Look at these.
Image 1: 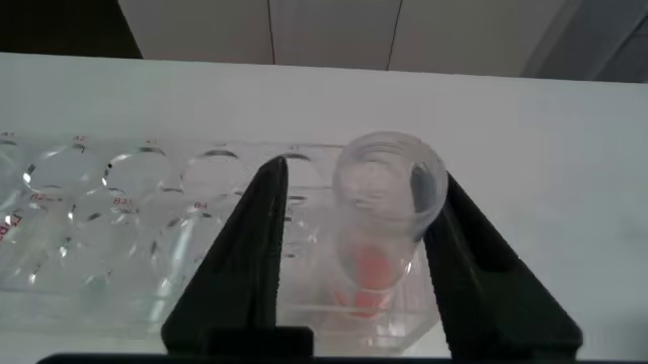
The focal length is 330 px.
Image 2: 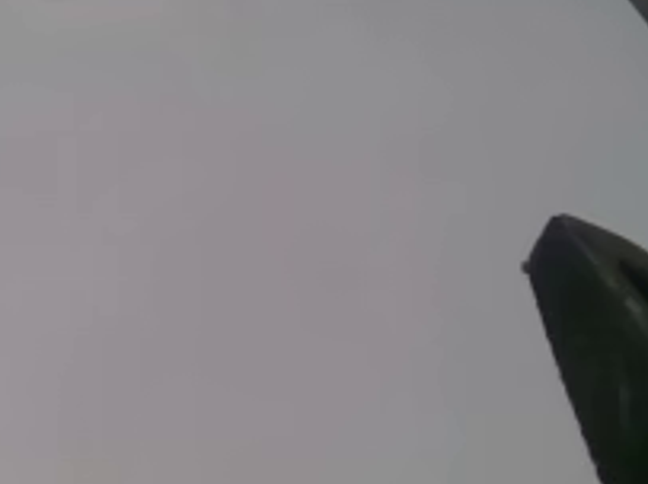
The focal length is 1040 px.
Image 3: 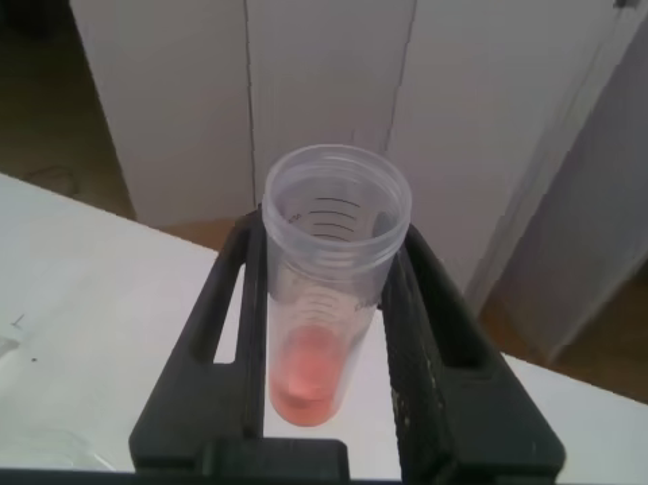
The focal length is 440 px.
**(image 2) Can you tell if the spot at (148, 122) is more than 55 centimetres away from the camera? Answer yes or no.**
No.

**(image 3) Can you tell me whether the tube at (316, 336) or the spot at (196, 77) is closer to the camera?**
tube at (316, 336)

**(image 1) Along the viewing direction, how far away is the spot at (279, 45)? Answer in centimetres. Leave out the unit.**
108.0

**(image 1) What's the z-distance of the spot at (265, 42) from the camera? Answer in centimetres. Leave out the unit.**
106.2

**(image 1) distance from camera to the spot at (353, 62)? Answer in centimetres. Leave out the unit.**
110.6

